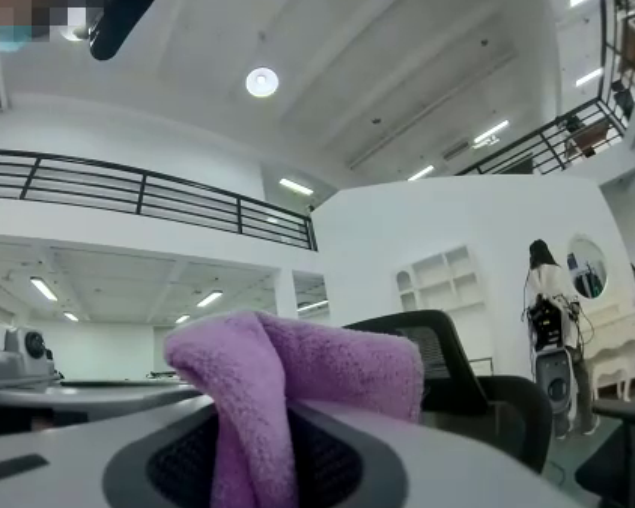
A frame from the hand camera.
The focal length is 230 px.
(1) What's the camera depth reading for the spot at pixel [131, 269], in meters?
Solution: I'd estimate 2.63 m.
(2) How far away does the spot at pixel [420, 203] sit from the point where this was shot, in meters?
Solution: Its depth is about 2.93 m.
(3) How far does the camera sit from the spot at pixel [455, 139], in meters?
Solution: Approximately 5.94 m.
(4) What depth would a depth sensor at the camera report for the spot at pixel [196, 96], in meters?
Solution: Roughly 3.62 m.
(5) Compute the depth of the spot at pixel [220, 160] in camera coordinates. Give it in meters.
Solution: The camera is 3.75 m from the spot at pixel [220, 160].
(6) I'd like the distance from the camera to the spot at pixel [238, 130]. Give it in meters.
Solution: It's roughly 4.10 m from the lens.
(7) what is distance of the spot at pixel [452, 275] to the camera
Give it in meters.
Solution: 2.43 m from the camera.
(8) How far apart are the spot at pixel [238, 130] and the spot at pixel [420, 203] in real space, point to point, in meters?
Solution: Straight line: 3.54 m.
